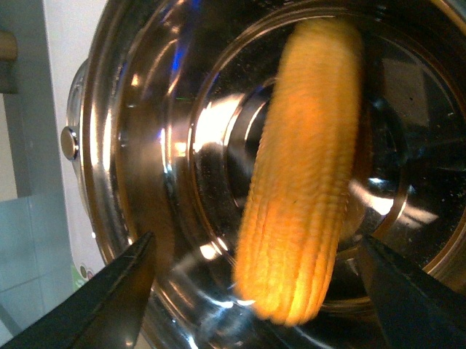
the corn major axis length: 16 cm
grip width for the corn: 5 cm
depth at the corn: 14 cm
